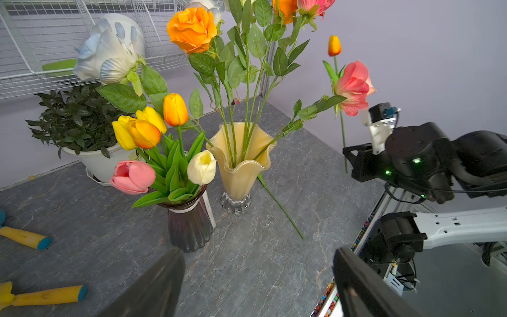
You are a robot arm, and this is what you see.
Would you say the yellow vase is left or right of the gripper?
left
